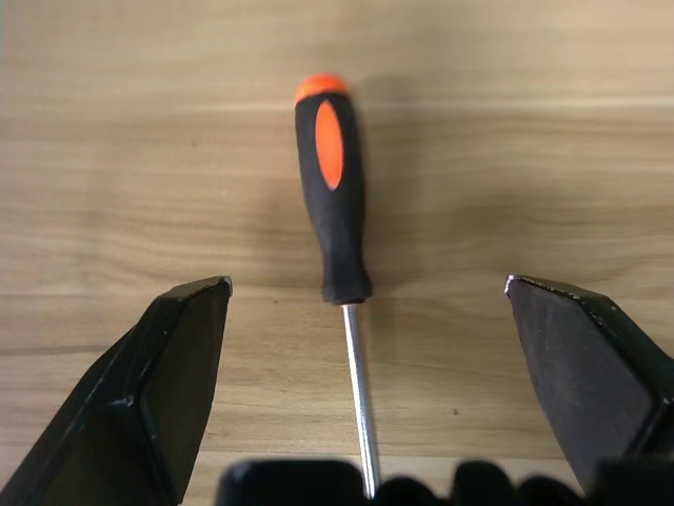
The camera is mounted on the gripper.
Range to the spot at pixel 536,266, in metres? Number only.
0.159

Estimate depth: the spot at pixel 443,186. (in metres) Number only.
0.169

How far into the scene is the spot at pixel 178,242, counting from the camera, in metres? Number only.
0.175

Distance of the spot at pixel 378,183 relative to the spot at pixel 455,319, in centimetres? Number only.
6.3

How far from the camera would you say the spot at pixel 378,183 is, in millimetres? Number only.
172

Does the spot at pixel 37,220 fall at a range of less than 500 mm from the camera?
Yep

